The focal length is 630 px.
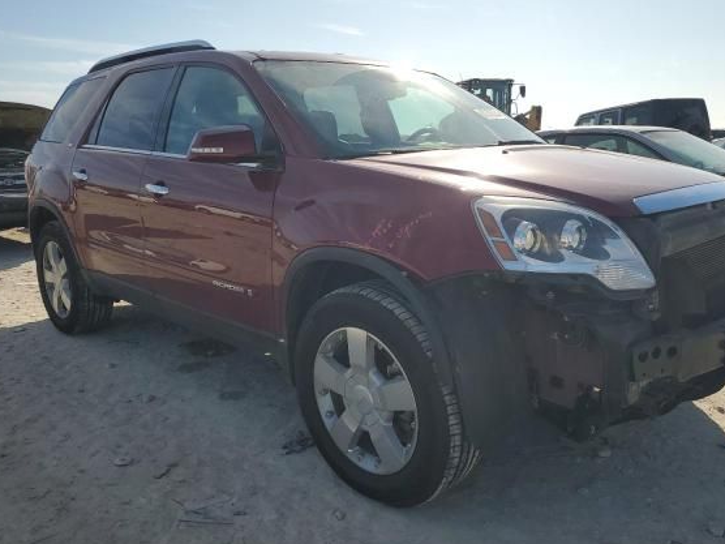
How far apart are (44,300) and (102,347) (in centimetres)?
86

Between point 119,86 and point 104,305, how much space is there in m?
1.59

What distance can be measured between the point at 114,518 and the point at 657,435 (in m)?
2.45

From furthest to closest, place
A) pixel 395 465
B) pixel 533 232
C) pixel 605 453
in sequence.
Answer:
1. pixel 605 453
2. pixel 395 465
3. pixel 533 232

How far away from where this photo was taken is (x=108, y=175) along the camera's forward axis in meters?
3.86

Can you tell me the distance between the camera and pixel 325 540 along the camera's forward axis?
234 centimetres

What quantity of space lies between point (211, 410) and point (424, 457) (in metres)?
1.58

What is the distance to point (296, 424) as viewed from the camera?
10.7ft

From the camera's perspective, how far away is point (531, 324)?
6.94ft

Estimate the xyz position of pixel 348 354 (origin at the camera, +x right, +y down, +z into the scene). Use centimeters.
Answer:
(-5, 33, 254)

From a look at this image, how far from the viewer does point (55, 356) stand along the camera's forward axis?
14.3ft

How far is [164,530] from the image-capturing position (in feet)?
7.98

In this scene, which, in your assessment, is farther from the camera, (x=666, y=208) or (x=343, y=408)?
(x=343, y=408)

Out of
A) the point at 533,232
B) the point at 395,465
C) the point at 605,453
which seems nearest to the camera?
the point at 533,232

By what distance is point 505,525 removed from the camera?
7.87 ft

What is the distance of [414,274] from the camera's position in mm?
2244

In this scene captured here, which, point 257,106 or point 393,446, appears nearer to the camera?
point 393,446

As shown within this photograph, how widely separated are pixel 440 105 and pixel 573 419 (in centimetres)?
192

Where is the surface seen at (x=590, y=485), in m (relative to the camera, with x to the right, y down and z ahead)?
(0.96, 0.90, 2.63)

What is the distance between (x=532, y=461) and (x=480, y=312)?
3.46 ft

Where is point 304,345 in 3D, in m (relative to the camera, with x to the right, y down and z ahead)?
(-0.24, 0.30, 2.64)

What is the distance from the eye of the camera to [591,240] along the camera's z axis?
2027 mm

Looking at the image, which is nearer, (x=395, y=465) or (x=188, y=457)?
(x=395, y=465)
